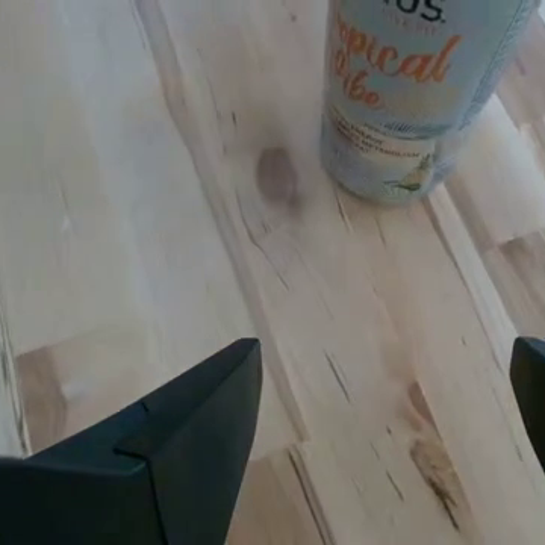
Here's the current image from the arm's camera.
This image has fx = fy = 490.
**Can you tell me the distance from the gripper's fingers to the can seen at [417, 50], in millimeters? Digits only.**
79

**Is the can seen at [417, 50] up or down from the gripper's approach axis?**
up

